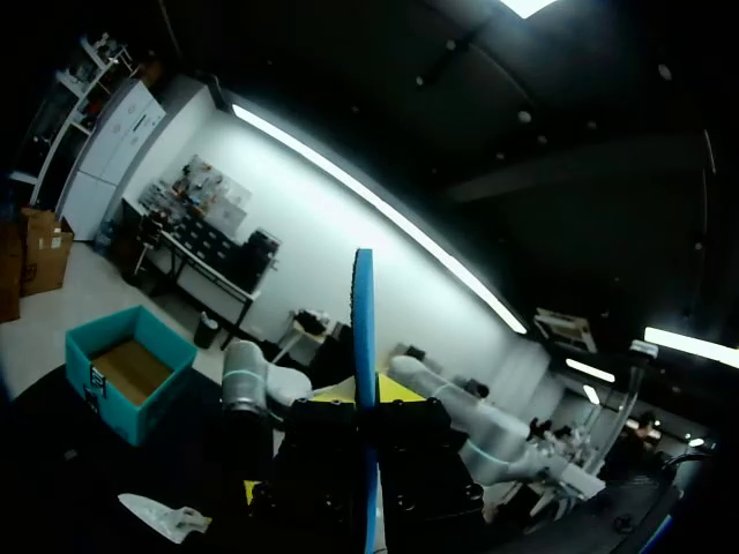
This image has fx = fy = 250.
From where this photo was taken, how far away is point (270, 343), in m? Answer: Maybe 2.779 m.
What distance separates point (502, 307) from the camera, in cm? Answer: Point (502, 307) sits about 366.1 cm away.
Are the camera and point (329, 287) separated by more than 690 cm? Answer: nope
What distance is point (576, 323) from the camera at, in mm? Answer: The camera is 2394 mm from point (576, 323).
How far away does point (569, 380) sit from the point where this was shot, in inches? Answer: It's roughly 203.1 in from the lens.
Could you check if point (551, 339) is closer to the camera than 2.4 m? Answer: nope
